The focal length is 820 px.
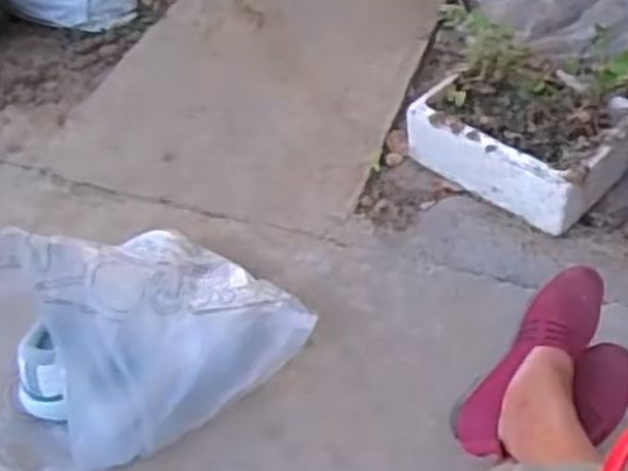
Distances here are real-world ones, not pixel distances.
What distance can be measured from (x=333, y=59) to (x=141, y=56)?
37.3 centimetres

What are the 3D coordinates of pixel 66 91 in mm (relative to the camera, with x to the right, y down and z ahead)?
(-447, -264, 1518)

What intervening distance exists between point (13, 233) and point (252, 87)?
0.70m

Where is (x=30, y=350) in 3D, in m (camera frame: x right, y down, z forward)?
(-0.328, 0.132, 1.001)

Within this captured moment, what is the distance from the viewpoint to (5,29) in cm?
169.1

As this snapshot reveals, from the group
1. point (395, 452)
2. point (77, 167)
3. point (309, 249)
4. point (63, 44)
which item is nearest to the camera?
point (395, 452)

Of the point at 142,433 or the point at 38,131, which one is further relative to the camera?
the point at 38,131

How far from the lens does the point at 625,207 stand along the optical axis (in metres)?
1.28

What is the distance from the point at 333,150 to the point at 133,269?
52.4 centimetres

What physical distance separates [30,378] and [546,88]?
2.860 feet

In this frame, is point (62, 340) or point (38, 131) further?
point (38, 131)

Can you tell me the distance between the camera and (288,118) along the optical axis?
1416 mm

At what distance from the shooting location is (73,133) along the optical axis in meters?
1.43

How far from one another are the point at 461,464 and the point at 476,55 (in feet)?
2.17

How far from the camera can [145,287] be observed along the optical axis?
0.93m

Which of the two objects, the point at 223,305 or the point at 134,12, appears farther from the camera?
the point at 134,12

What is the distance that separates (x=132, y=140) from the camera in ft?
4.55

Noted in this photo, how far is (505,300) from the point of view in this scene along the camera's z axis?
1.12 m

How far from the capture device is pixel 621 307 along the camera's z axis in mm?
1110

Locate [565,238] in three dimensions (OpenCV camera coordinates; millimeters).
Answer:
(380, 5, 1218)

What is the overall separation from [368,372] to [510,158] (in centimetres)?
38.7

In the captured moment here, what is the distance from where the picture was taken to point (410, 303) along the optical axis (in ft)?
3.68

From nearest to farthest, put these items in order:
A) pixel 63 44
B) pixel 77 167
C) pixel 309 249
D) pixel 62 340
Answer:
pixel 62 340, pixel 309 249, pixel 77 167, pixel 63 44
